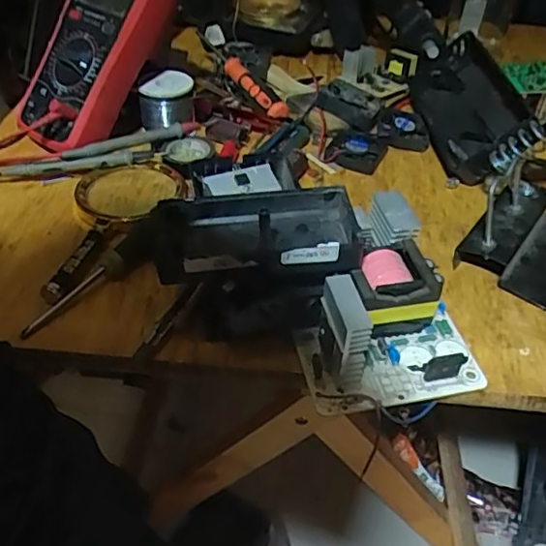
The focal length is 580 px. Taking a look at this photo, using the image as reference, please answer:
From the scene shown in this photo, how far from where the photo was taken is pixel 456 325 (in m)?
0.396

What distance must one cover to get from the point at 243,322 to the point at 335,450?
32.6 centimetres

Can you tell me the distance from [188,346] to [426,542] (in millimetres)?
625

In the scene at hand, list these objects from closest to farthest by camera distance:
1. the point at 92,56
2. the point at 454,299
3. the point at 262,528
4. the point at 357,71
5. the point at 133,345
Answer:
the point at 133,345 → the point at 454,299 → the point at 92,56 → the point at 357,71 → the point at 262,528

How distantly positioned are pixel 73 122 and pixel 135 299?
0.608ft

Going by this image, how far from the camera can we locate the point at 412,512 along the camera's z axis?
2.333 ft

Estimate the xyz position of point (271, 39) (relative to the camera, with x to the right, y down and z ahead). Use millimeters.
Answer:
(-2, -271, 670)

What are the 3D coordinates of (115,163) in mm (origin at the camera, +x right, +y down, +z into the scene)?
(-136, -95, 499)

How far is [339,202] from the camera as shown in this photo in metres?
0.399

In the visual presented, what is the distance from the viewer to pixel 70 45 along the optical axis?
1.645 ft

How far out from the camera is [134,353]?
36.9 centimetres

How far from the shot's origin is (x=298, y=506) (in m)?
0.846

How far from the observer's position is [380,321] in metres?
0.363

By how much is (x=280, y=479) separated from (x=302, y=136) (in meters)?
0.538

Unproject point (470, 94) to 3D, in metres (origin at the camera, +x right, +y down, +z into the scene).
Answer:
(0.195, -0.176, 0.570)

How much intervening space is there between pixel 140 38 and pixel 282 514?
65.9 cm

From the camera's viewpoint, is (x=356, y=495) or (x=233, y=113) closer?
(x=233, y=113)

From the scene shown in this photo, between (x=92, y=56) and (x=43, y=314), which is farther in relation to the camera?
(x=92, y=56)

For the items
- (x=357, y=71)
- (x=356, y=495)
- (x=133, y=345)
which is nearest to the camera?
(x=133, y=345)

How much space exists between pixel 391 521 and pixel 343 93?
61.6 centimetres

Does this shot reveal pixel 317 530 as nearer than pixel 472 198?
No

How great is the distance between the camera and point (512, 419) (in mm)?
827

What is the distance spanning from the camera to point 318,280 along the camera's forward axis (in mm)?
359
